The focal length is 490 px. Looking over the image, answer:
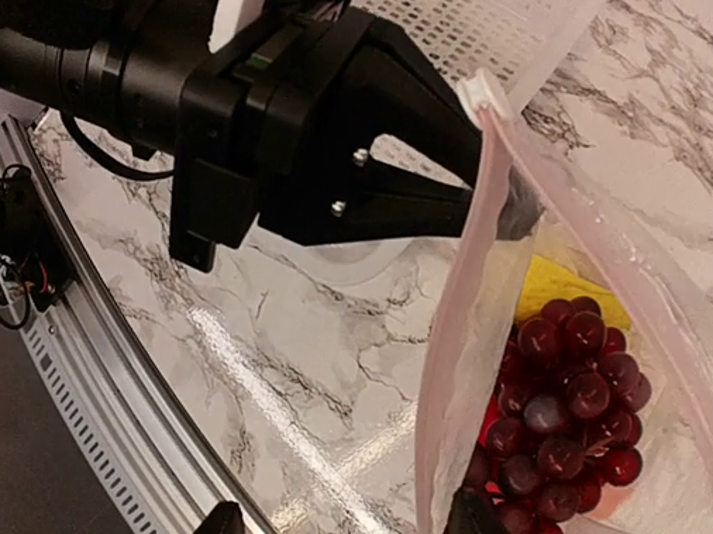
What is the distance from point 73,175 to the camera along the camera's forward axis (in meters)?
0.500

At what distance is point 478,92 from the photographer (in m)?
0.112

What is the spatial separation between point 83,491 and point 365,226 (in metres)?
0.468

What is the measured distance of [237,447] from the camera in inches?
15.63

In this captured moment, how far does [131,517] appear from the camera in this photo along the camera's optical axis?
0.405 meters

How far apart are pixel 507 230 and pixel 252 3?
0.098m

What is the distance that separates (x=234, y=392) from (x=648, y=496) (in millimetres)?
367

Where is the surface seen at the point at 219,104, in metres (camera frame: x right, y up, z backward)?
(-0.028, 0.034, -0.095)

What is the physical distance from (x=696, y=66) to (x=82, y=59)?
1.658 feet

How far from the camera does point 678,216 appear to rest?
1.162ft

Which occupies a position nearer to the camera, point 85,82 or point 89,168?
point 85,82

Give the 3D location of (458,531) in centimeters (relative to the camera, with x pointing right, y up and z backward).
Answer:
(2.1, -5.3, -8.6)

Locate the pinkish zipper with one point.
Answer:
(460, 296)

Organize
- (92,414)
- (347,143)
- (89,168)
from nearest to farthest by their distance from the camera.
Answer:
(347,143) → (92,414) → (89,168)

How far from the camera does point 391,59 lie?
0.411 feet

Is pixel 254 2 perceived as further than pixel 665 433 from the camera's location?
No

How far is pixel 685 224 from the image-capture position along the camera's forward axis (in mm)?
351

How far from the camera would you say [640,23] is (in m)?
0.391
